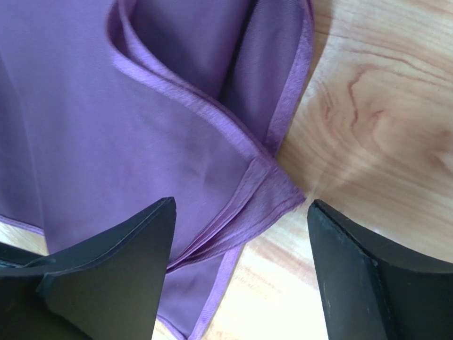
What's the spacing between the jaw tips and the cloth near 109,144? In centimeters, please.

11.1

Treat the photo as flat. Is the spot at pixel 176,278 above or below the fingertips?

below

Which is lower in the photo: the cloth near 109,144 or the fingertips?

the fingertips

